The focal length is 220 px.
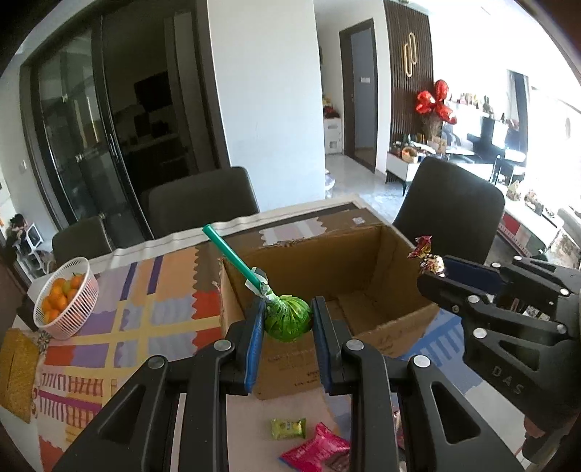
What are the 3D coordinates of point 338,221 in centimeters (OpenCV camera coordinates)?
(13.2, -6.6, 56.6)

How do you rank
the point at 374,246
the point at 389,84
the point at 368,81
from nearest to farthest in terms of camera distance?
the point at 374,246, the point at 389,84, the point at 368,81

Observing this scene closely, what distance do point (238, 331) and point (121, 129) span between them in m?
3.661

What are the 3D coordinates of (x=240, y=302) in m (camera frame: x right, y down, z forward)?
(-0.068, 0.081, 0.312)

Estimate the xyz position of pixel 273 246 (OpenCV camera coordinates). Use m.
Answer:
(-0.017, -0.001, 0.272)

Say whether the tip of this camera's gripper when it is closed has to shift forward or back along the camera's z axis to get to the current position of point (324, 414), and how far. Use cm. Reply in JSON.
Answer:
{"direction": "forward", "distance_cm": 9.9}

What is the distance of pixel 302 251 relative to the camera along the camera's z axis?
0.933 feet

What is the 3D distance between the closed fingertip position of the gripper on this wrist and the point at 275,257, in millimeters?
152

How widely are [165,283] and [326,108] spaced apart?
3618 mm

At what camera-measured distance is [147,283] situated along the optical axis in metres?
0.443

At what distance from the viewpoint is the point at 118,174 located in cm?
111.0

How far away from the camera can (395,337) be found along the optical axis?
0.197 metres

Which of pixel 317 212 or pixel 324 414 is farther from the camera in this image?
pixel 317 212

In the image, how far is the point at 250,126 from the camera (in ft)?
3.649

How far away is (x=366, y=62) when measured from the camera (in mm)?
2156

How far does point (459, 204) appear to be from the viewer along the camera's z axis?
1.838 ft

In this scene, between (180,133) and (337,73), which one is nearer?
(180,133)

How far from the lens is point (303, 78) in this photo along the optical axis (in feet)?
3.257

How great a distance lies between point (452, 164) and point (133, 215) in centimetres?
182.8

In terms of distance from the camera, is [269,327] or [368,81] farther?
[368,81]

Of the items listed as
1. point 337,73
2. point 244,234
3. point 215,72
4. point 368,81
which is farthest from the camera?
point 337,73

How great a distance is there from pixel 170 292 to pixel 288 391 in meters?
0.318

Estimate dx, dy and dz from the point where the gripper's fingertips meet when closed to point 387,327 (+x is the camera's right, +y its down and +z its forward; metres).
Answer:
(0.088, 0.036, 0.043)

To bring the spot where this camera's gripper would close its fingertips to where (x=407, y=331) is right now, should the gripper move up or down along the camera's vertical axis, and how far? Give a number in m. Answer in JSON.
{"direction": "down", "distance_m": 0.054}

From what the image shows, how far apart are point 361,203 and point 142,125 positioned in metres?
3.215

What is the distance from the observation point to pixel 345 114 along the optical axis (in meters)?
2.891

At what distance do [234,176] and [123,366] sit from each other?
2.002 ft
